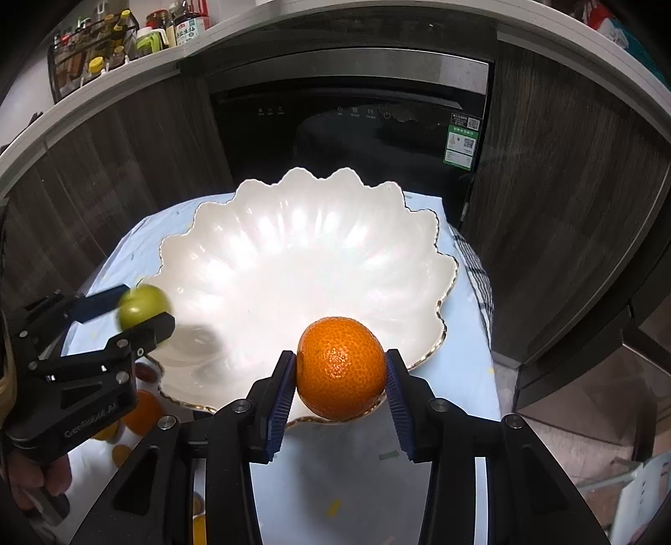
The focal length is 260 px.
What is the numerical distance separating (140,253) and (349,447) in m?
0.40

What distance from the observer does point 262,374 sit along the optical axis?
0.660 ft

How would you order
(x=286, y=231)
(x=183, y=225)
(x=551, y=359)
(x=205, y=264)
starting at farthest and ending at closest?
(x=551, y=359) → (x=183, y=225) → (x=286, y=231) → (x=205, y=264)

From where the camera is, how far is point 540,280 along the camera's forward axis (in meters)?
0.38

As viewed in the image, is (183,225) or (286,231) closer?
(286,231)

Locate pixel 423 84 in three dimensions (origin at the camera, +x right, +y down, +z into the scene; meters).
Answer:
(0.118, -0.286, 0.261)

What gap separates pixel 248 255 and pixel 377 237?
14.9 centimetres

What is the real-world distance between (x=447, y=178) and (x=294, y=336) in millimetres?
332

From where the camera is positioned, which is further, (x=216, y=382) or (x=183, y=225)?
(x=183, y=225)

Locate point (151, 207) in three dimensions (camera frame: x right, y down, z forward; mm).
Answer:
(-461, -199, 488)

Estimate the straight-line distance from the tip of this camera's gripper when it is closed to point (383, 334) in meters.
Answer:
0.09

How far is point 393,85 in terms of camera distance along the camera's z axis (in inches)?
11.22

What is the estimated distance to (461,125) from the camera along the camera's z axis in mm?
281

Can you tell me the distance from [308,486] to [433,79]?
0.47 m

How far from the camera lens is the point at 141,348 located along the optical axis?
0.11 m

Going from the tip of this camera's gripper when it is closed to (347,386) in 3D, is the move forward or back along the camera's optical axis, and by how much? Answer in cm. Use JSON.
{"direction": "back", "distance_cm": 3.5}

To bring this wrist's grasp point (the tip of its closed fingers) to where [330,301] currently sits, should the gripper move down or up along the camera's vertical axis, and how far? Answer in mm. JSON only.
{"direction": "up", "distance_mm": 25}

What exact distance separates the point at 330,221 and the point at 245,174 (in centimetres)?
44.7

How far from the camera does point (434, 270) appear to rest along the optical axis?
0.20m

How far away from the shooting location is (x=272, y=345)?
0.721 feet

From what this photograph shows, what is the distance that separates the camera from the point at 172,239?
238 mm

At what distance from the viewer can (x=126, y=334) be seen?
108 mm

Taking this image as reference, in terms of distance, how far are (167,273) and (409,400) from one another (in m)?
0.26

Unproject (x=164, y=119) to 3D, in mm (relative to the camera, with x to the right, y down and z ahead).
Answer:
(-410, -397, 401)

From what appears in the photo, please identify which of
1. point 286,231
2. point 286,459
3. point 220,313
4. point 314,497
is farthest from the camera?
point 286,231

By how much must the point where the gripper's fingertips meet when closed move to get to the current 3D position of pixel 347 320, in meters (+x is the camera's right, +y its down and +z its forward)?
(0.003, -0.022, -0.017)

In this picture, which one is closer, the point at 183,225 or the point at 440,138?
the point at 440,138
